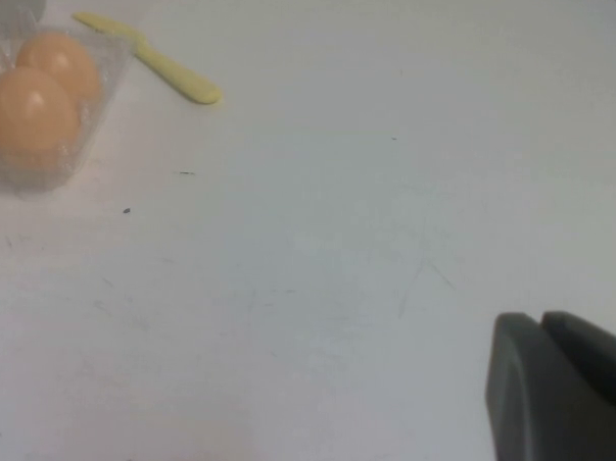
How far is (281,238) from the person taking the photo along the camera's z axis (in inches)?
12.61

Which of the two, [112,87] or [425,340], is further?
[112,87]

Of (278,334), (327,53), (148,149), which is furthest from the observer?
(327,53)

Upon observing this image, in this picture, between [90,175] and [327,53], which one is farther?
[327,53]

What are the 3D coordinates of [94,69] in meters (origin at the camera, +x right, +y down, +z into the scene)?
(-0.121, -0.091, 0.353)

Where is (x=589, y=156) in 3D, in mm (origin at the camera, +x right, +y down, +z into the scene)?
(184, -48, 410)

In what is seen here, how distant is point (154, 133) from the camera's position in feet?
1.254

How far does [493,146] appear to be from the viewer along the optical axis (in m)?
0.409

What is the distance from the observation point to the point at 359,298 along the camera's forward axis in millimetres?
292

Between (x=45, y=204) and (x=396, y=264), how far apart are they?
184mm

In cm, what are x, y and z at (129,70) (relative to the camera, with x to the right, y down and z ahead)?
(-12.6, -11.3, 43.7)

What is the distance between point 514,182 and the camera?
1.246ft

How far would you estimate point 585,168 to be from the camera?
0.399 m

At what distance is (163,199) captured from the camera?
33.4 centimetres

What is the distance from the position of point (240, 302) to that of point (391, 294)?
0.073 meters

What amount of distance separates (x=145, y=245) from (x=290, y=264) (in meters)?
0.073

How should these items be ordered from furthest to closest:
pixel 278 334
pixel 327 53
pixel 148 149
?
pixel 327 53 > pixel 148 149 > pixel 278 334

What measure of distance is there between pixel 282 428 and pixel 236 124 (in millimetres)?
223

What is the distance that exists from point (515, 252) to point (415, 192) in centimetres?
6.7

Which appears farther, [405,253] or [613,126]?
[613,126]

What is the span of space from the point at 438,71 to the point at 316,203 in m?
0.202

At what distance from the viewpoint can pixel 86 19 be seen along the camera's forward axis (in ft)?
1.615

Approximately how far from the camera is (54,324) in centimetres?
26.2
